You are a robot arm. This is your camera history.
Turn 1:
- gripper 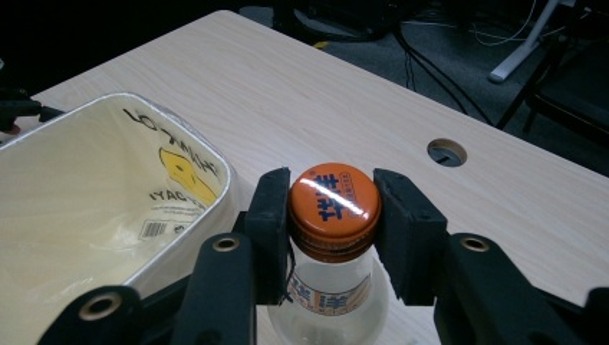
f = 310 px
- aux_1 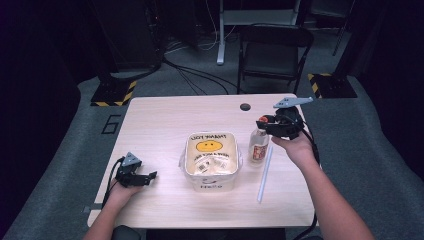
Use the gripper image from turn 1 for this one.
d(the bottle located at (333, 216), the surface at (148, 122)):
23.6 cm
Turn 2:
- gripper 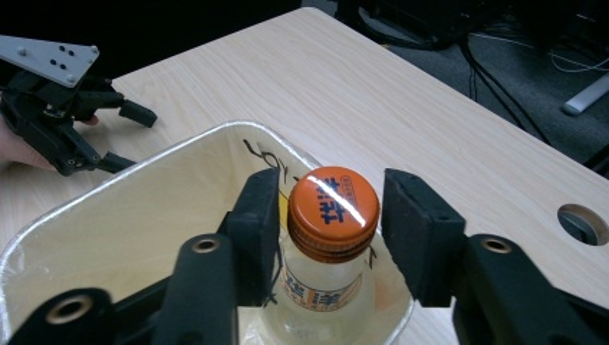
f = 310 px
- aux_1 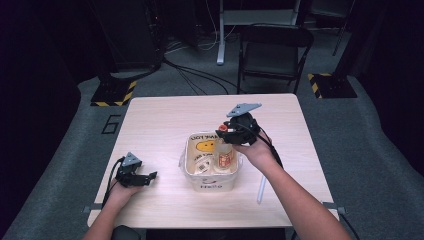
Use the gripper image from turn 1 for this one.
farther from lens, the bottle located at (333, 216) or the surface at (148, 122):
the surface at (148, 122)
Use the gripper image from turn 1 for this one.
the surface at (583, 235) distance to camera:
32.6 cm
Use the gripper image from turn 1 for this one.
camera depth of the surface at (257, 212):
7.6 cm
